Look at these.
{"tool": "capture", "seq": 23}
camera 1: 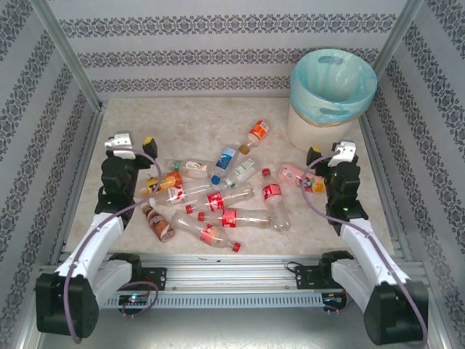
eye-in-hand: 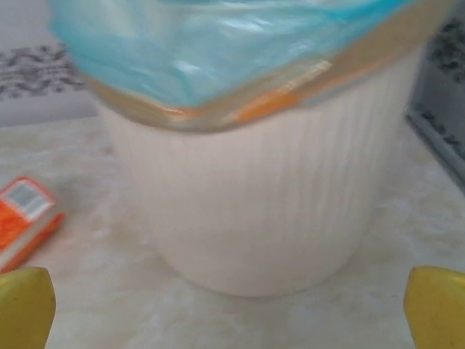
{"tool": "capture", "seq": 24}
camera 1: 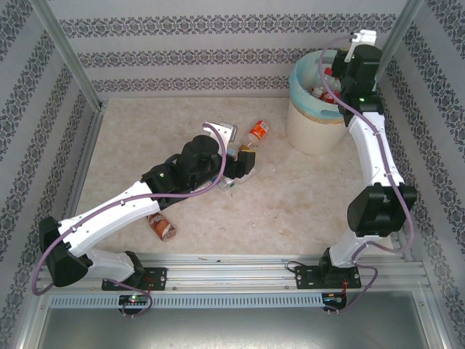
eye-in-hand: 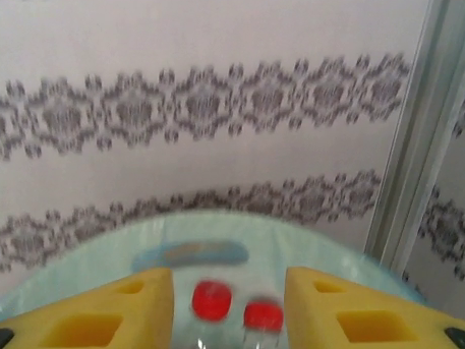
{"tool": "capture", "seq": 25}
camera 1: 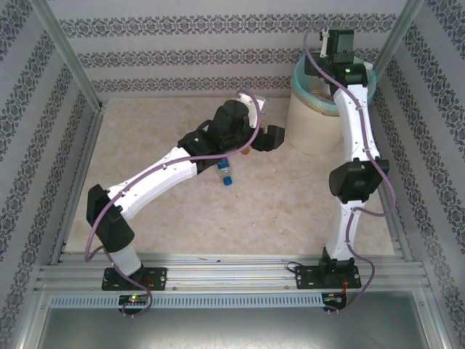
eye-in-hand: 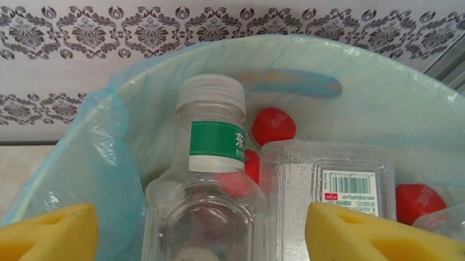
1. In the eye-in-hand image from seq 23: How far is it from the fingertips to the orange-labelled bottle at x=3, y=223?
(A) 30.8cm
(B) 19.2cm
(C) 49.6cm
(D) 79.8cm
A
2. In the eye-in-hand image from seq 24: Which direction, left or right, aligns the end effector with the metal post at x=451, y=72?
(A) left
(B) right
B
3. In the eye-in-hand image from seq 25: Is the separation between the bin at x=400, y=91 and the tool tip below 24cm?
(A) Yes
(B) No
A
